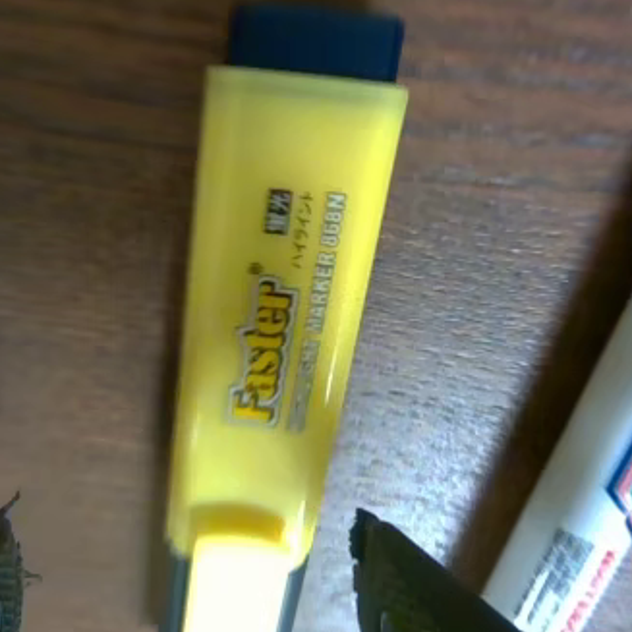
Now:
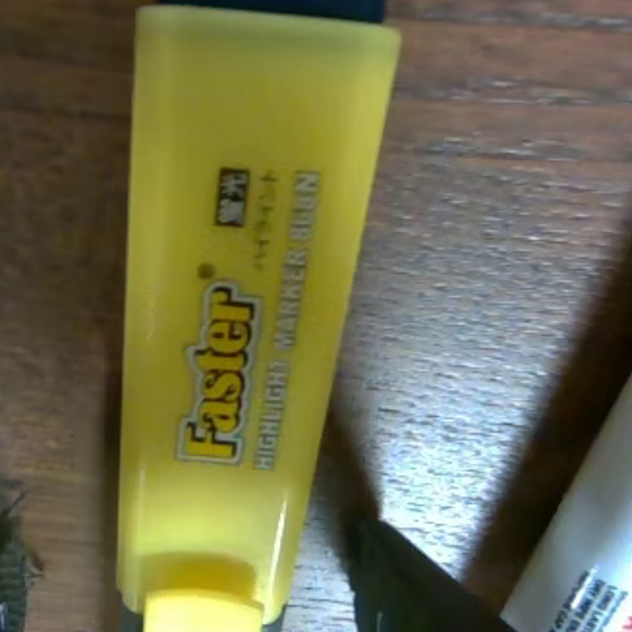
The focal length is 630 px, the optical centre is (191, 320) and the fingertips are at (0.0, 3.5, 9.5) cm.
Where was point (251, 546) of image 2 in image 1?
[282, 499]
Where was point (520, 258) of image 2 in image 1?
[505, 267]
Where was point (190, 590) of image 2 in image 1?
[230, 535]
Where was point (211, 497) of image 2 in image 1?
[250, 456]
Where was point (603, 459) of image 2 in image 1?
[574, 434]
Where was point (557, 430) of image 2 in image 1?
[536, 412]
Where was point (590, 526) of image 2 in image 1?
[563, 491]
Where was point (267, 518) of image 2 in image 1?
[297, 475]
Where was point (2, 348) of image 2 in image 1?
[79, 333]
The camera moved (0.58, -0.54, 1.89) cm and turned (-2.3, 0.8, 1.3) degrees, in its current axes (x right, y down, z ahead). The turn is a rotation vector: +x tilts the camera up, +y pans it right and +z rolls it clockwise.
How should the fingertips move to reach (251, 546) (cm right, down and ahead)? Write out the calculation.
Same point in image 1: (282, 499)
Lens distortion: small
With the camera's turn undone = (282, 499) rotated by (2.3, -0.8, -1.3) degrees = (276, 470)
Disparity in y = 470 - 546 = -76 px
Pixels from centre = 470 - 320 = 150 px
Depth = (focal length · move down - pixels from centre · move ahead) / disparity = (630 · (-0.54) - 150 · 1.89) / (-76) = (-340.2 - 283.5) / (-76) = -623.7 / (-76) = 8.2 cm
Right of the camera = (x - centre x) · depth / focal length = (251 - 191) · 8.2 / 630 = 0.8 cm
Down from the camera = (y - centre y) · depth / focal length = (546 - 320) · 8.2 / 630 = 2.9 cm
From the fingertips = (right, down, depth) - fingertips = (0.8, 2.9, 8.2) - (0.0, 3.5, 9.5) = (0.8, -0.6, -1.3) cm
Is that point where the fingertips would close? maybe
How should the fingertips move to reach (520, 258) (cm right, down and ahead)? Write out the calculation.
Same point in image 1: (505, 267)
Lens distortion: small
With the camera's turn undone = (505, 267) rotated by (2.3, -0.8, -1.3) degrees = (494, 235)
Disparity in x = 494 - 520 = -26 px
Pixels from centre = 494 - 191 = 303 px
Depth = (focal length · move right - pixels from centre · move ahead) / disparity = (630 · 0.58 - 303 · 1.89) / (-26) = (365.4 - 572.67) / (-26) = -207.27 / (-26) = 8.0 cm
Right of the camera = (x - centre x) · depth / focal length = (520 - 191) · 8.0 / 630 = 4.2 cm
Down from the camera = (y - centre y) · depth / focal length = (258 - 320) · 8.0 / 630 = -0.8 cm
From the fingertips = (right, down, depth) - fingertips = (4.2, -0.8, 8.0) - (0.0, 3.5, 9.5) = (4.2, -4.3, -1.5) cm
Is that point where the fingertips would close? no
